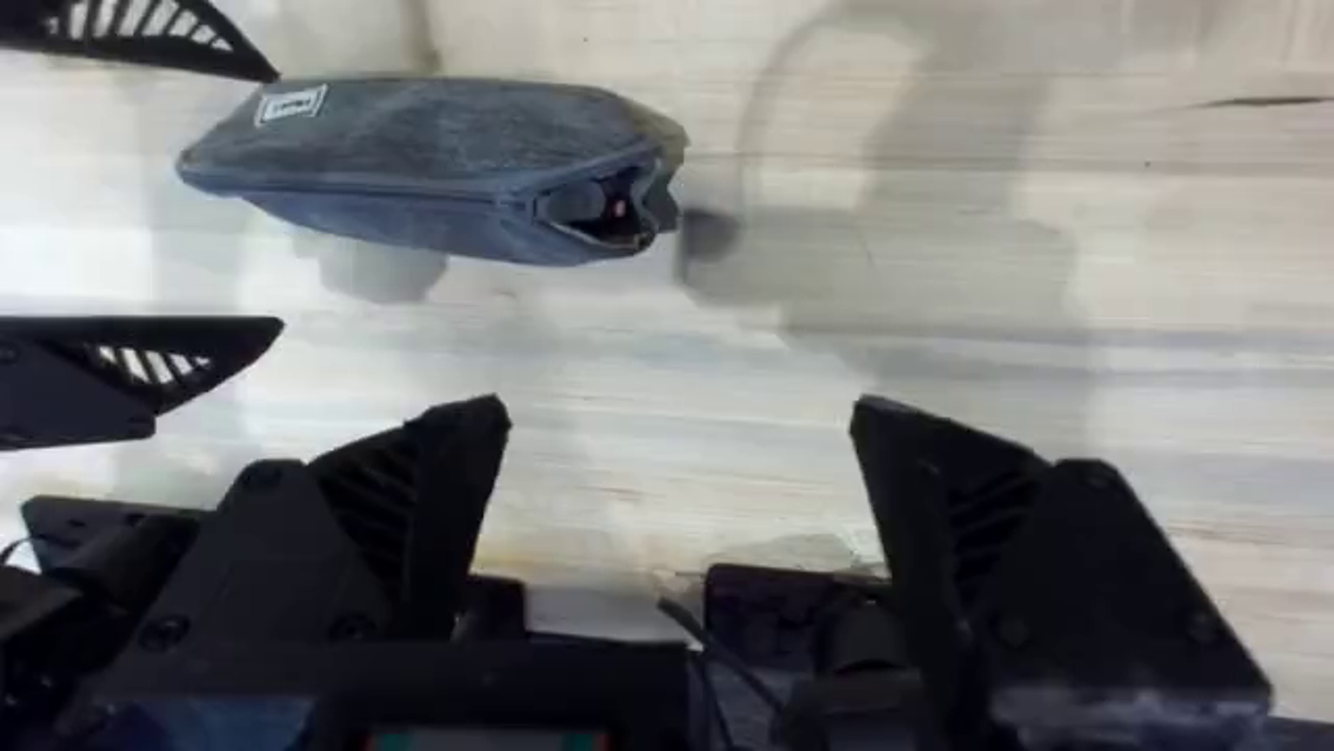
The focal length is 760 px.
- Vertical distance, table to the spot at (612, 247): 6 centimeters.
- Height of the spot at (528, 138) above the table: 7 centimeters.
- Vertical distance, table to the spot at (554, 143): 7 centimeters.
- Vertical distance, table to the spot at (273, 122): 6 centimeters.
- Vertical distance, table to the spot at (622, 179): 6 centimeters.
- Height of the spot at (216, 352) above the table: 16 centimeters.
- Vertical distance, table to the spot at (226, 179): 10 centimeters.
